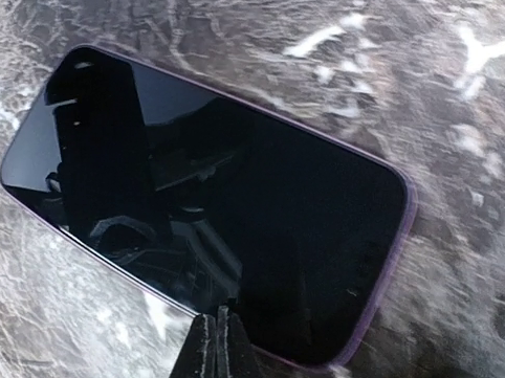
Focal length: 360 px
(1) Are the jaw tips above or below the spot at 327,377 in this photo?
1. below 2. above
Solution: 2
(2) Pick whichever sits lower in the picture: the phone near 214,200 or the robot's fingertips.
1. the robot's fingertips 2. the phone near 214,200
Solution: 1
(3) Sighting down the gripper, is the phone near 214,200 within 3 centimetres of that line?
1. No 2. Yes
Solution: 2
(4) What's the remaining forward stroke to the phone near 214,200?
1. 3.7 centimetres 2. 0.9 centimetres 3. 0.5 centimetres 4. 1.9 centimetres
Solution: 1
